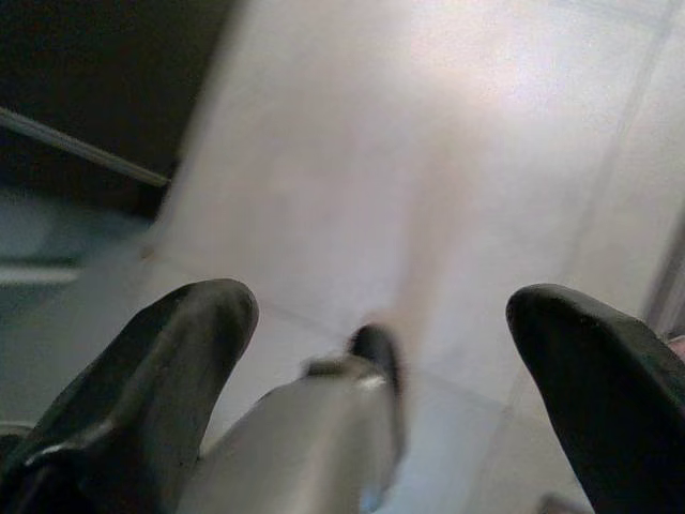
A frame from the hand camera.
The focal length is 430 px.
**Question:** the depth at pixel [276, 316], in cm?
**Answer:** Roughly 64.0 centimetres from the viewpoint.

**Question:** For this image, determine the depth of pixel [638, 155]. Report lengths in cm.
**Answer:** 56.8 centimetres or so.

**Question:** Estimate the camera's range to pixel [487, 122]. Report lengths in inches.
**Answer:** It's roughly 23.2 inches from the lens.

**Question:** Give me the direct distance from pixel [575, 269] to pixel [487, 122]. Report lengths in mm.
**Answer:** I get 229 millimetres.

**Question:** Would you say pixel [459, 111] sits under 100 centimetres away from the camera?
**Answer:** yes

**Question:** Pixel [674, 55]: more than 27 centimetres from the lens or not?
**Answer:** yes

